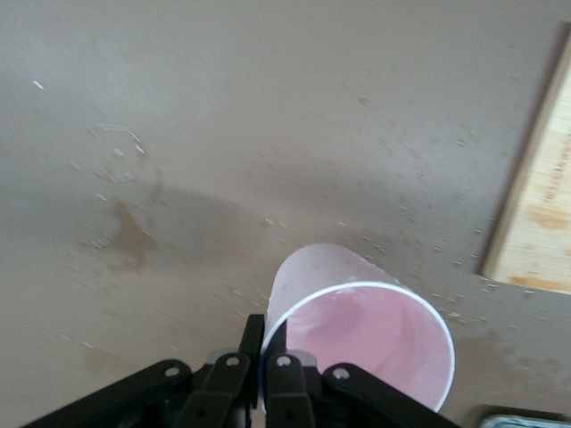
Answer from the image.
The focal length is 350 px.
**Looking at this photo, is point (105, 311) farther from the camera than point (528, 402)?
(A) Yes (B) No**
B

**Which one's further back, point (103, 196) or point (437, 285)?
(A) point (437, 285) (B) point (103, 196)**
A

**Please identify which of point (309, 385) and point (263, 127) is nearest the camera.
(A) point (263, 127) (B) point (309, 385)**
B

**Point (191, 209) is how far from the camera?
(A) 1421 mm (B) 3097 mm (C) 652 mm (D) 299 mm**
D

